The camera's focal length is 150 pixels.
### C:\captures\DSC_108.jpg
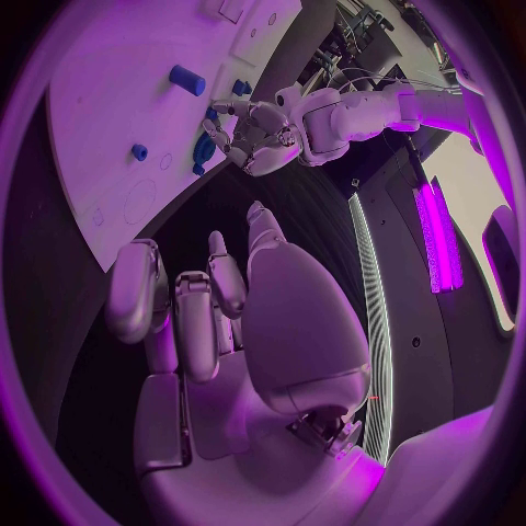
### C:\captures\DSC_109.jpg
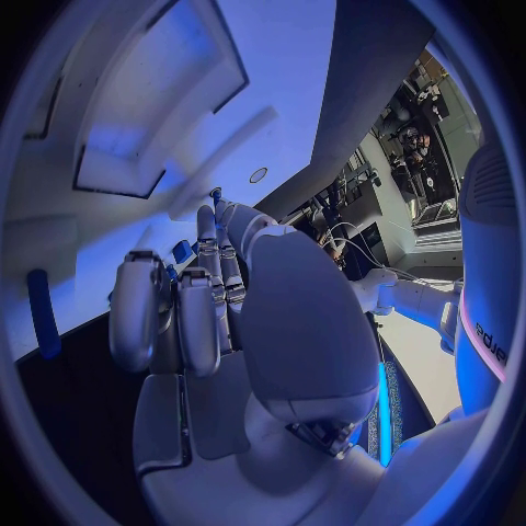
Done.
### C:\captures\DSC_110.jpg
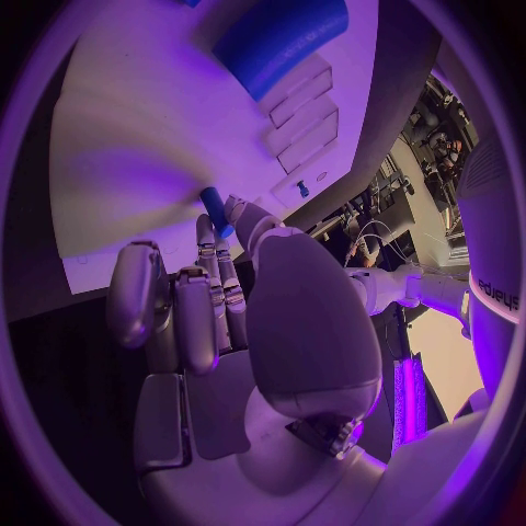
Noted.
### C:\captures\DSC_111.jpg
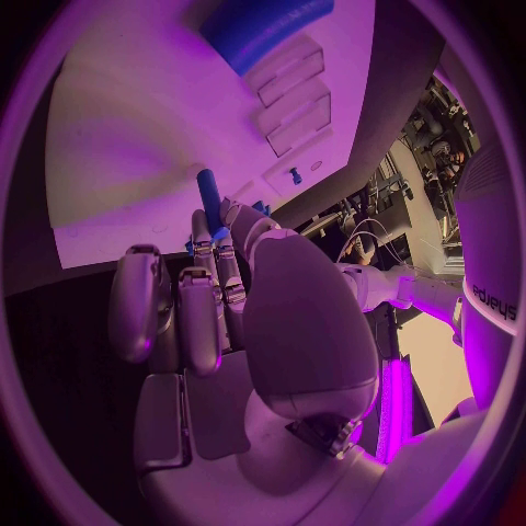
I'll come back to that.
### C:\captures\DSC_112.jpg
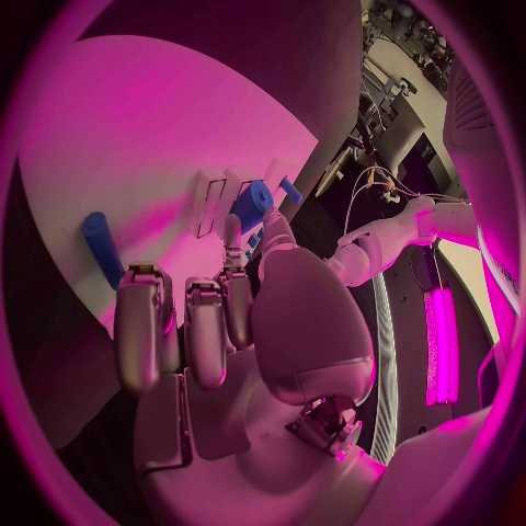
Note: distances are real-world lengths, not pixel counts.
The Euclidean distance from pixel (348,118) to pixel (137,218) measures 1.8 feet.
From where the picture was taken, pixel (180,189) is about 0.3 feet away.
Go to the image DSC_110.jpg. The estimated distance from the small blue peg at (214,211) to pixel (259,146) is 0.2 feet.
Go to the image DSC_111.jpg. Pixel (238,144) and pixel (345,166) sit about 1.0 feet from each other.
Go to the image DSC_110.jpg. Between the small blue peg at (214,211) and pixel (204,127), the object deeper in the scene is the small blue peg at (214,211).
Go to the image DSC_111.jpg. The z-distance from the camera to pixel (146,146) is 0.3 feet.
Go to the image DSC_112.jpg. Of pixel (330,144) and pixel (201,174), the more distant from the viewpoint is pixel (330,144).
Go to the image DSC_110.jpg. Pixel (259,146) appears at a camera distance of 0.4 feet.
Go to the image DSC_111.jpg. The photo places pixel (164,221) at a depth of 0.6 feet.
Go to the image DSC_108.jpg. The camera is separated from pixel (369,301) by 5.5 feet.
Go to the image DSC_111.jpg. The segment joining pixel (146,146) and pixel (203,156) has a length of 0.2 feet.
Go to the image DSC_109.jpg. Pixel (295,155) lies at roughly 0.6 feet from the camera.
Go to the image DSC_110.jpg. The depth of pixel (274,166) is 0.5 feet.
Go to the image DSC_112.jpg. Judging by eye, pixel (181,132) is 0.2 feet from the camera.
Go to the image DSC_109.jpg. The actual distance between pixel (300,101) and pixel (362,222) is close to 5.1 feet.
